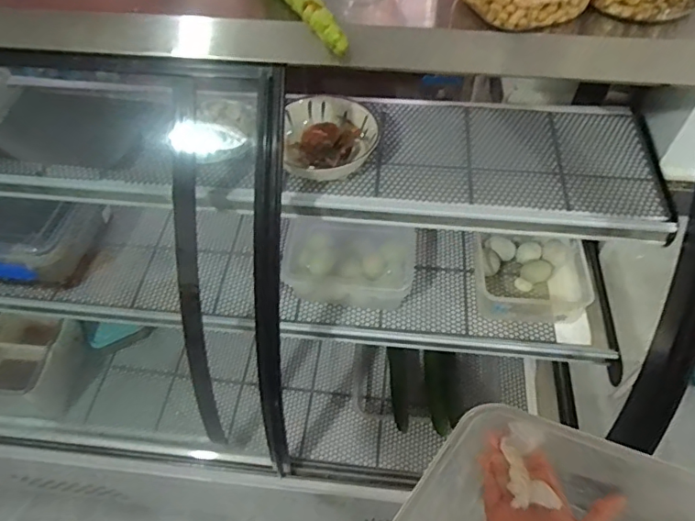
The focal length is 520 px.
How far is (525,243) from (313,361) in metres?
0.534

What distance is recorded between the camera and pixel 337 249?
1024mm

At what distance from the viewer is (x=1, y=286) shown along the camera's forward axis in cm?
100.1

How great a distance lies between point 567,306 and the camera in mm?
950

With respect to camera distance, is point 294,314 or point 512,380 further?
point 512,380

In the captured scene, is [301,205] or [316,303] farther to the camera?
[316,303]

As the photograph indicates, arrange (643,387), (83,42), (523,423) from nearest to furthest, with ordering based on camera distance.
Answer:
(523,423) → (83,42) → (643,387)

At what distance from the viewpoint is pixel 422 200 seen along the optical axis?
2.715 ft

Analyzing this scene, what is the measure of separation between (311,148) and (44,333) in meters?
0.826

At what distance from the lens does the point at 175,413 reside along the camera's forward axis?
1.122 m

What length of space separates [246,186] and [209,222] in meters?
0.318

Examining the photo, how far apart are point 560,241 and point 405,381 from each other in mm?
427

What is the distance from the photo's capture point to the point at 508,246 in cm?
104.6

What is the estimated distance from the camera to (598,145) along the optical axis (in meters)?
0.889

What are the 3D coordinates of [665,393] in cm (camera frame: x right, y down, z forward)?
(46.6, 19.6, 76.8)

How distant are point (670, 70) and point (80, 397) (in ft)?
4.073

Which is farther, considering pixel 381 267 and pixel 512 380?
pixel 512 380

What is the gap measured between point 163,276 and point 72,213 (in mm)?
211

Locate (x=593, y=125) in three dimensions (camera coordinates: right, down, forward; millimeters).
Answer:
(432, -237, 918)

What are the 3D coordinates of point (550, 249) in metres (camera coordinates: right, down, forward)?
(0.406, -0.021, 1.047)

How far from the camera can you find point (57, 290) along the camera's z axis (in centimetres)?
101.1

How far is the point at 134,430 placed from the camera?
110.1cm

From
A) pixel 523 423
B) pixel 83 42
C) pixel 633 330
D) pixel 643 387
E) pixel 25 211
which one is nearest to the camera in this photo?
pixel 523 423
